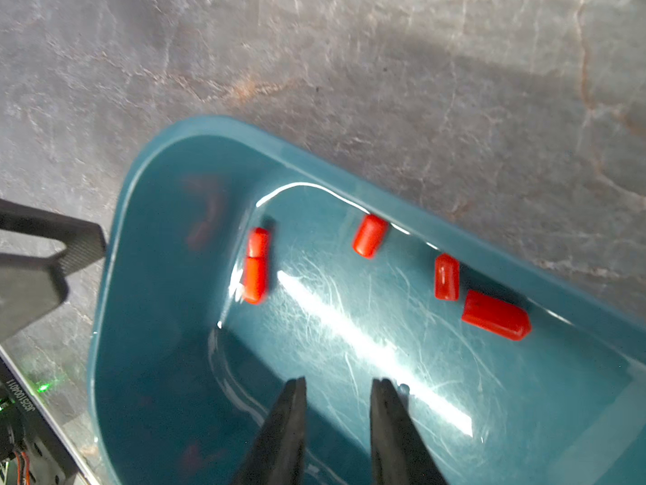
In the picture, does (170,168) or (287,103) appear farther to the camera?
(287,103)

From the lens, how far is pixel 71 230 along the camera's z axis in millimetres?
137

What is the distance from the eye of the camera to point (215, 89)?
0.556 ft

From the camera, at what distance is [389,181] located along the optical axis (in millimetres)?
137

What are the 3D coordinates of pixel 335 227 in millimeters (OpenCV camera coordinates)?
(6, -7, 146)

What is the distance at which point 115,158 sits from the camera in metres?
0.22

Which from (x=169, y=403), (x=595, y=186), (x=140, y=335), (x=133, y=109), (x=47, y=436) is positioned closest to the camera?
(x=595, y=186)

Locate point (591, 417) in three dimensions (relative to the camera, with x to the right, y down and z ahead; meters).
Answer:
(0.101, 0.061, 0.114)

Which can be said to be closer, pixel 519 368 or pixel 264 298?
pixel 519 368

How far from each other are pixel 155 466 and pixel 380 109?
0.619 feet

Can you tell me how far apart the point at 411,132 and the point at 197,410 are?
0.18 metres

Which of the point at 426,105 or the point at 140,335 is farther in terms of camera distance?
the point at 140,335

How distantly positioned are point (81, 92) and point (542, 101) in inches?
11.22

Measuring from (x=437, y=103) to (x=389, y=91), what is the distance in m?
0.02

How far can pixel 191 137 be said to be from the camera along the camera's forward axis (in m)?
0.10

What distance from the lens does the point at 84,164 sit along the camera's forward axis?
0.23 m

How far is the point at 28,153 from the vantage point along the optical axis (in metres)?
0.26

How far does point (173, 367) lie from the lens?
0.17m

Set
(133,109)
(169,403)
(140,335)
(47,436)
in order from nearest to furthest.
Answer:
(140,335) < (169,403) < (133,109) < (47,436)

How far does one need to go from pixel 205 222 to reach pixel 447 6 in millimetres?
135

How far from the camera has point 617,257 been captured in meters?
0.11

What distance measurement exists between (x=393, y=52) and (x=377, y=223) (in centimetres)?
6.9

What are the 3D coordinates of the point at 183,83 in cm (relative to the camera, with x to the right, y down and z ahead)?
(-8.2, -8.8, 17.9)
